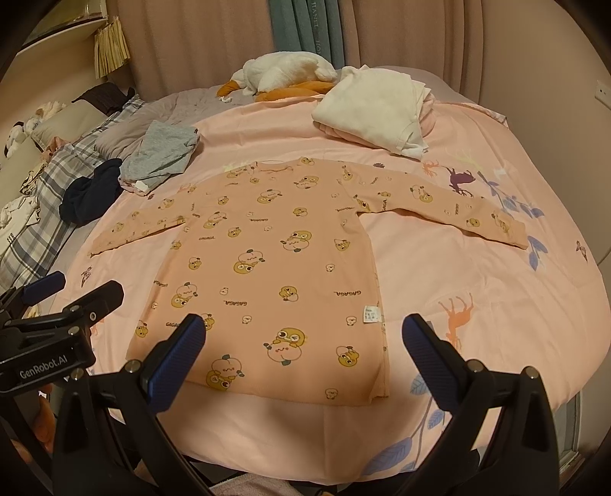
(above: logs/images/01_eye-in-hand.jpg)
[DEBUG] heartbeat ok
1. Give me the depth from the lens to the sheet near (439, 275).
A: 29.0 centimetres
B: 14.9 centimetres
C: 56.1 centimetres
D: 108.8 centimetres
A
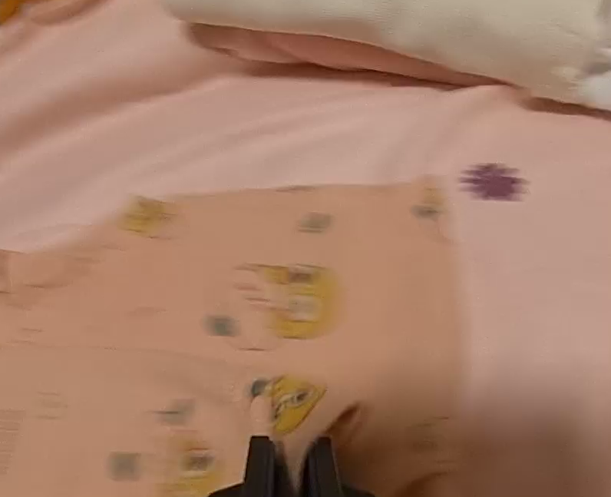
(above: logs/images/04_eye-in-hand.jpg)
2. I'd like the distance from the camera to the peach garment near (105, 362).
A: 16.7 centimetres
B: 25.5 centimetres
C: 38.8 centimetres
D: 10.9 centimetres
A
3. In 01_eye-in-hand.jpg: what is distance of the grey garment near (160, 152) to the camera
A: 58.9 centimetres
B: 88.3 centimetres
A
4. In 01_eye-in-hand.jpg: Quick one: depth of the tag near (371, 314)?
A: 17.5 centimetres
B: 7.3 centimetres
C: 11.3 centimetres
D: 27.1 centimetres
D
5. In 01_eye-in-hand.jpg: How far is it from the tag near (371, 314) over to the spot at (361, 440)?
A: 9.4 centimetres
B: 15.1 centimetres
B
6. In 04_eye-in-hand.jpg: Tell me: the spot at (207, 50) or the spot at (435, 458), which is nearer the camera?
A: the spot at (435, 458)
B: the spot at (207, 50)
A
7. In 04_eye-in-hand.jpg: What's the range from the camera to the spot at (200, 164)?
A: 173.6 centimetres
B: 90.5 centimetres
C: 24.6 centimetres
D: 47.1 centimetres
C
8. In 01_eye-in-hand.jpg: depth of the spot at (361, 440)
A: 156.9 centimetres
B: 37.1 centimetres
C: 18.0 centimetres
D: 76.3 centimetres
C
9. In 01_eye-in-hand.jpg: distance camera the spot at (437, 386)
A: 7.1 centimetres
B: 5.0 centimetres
A
